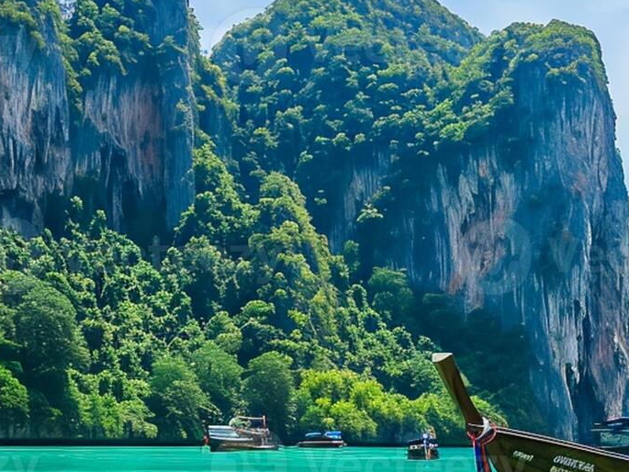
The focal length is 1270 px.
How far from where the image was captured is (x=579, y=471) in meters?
27.4

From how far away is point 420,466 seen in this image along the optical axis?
69320 millimetres

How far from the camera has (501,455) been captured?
27.3m

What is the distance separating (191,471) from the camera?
187 ft
